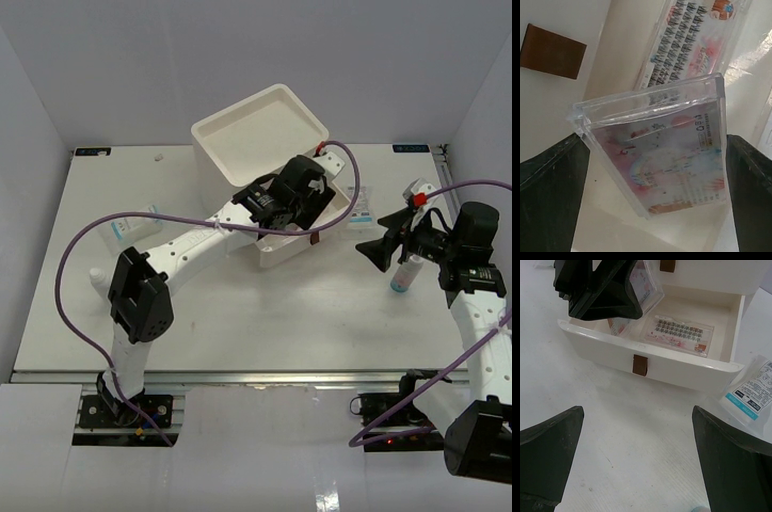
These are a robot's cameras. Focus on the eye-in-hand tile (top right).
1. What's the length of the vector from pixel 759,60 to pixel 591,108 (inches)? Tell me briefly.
Roughly 6.4 inches.
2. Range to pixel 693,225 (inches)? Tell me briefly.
10.4 inches.
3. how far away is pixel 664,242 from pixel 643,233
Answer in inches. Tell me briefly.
Looks like 0.8 inches.
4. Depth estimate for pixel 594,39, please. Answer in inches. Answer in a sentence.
The depth is 7.8 inches.
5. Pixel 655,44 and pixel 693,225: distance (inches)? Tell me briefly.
About 6.0 inches apart.
